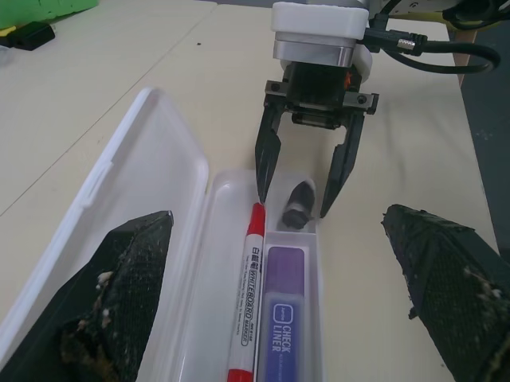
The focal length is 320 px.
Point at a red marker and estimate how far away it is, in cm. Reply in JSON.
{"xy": [241, 358], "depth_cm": 17.1}
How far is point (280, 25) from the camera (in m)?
0.153
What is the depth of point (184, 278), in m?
0.222
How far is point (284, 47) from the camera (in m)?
0.160
